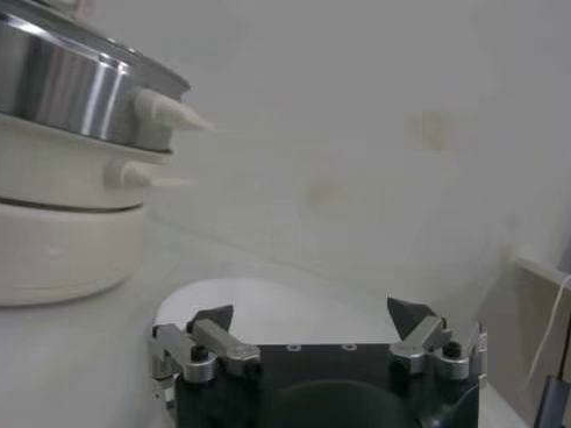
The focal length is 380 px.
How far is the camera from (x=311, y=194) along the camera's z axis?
2.281 feet

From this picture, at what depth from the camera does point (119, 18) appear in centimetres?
66.1

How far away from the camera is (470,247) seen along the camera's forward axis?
27.89 inches

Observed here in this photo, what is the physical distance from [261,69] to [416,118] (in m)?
0.289

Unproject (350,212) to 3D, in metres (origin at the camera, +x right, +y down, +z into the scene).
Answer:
(0.119, -0.003, 0.699)

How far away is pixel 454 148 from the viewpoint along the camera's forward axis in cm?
68.7

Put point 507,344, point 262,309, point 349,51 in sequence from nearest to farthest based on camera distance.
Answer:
point 262,309
point 349,51
point 507,344

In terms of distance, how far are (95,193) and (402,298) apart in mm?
581

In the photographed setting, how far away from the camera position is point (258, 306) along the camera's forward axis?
1.450ft

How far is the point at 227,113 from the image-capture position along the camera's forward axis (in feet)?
2.235

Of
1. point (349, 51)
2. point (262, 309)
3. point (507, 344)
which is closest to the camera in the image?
point (262, 309)

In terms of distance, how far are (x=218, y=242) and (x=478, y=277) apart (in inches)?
19.44

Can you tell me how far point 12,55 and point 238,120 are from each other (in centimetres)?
45.0

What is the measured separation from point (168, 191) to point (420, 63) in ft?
1.643

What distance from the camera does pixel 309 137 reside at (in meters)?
0.684

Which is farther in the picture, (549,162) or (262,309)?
(549,162)

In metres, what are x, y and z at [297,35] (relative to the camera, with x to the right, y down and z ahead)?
(0.020, -0.308, 0.666)

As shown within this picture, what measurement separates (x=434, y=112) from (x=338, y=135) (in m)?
0.176

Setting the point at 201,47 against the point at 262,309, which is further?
the point at 201,47

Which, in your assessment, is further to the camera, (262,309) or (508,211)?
(508,211)

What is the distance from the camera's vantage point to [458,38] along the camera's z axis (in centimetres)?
66.6

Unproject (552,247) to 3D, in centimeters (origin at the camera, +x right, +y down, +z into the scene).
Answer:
(50.9, 6.3, 70.9)

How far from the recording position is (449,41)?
0.666 m
